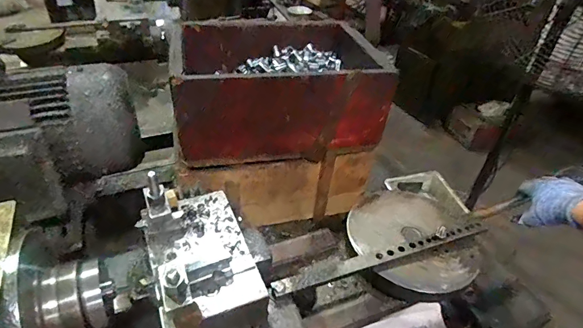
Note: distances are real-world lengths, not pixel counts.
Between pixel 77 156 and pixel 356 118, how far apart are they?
0.45 meters

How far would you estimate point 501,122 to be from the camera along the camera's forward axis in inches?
91.55

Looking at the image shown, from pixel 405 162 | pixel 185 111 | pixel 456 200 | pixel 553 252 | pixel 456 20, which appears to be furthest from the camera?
pixel 405 162

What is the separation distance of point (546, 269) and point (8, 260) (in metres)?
1.88

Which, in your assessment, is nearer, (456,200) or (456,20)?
(456,200)

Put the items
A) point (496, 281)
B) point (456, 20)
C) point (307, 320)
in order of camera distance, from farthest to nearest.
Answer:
point (456, 20) > point (496, 281) > point (307, 320)

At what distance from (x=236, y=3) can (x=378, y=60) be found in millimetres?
783

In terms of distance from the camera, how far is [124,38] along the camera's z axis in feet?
3.57

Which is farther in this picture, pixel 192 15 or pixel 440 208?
pixel 192 15

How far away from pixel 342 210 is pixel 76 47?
0.94m

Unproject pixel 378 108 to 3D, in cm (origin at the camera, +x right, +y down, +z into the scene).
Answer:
(14.6, -9.2, 63.9)

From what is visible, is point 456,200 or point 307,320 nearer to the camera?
point 307,320

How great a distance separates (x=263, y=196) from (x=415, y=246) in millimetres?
274

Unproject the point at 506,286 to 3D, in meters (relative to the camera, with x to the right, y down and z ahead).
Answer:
(0.369, 0.210, 0.669)

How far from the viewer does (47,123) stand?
55.3 centimetres

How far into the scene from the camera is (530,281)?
164.1 cm

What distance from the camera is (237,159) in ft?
2.04

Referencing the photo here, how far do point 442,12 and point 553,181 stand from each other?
184.1 cm

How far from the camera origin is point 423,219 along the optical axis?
0.60 metres

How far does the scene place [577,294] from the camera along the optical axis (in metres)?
1.58

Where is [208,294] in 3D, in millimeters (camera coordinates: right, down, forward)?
(-90, 140, 408)

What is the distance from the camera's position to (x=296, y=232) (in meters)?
0.75

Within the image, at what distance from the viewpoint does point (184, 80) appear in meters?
0.52
